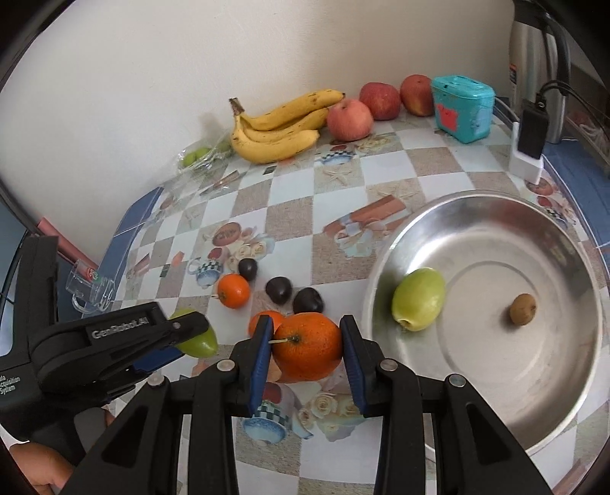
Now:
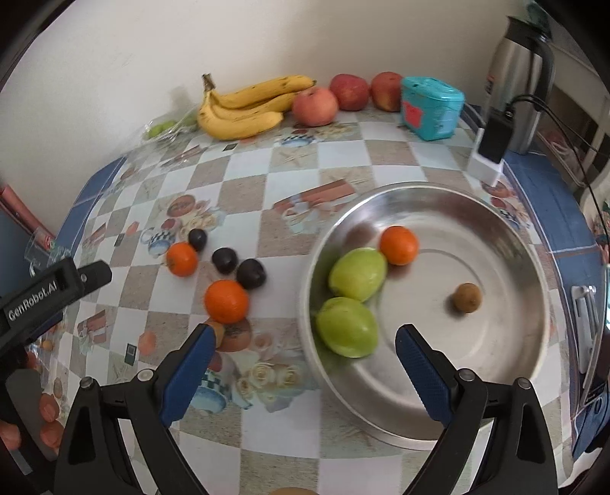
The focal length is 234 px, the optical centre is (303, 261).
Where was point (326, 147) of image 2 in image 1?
[368, 161]
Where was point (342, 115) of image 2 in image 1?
[378, 125]
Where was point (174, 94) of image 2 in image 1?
[203, 120]
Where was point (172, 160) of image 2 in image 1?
[212, 188]
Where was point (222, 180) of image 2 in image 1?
[266, 205]
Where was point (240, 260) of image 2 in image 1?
[296, 289]
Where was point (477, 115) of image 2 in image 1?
[507, 108]
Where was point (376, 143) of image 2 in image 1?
[418, 152]
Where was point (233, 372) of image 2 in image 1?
[294, 403]
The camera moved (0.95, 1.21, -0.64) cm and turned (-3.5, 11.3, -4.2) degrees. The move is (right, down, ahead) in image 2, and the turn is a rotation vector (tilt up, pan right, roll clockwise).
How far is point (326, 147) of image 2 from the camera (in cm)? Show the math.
In image 1: (368, 161)
Lens distortion: too large to triangulate
Estimated depth: about 30.1 cm
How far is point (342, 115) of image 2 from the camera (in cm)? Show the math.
In image 1: (378, 125)
Lens distortion: too large to triangulate
Estimated depth: about 34.7 cm
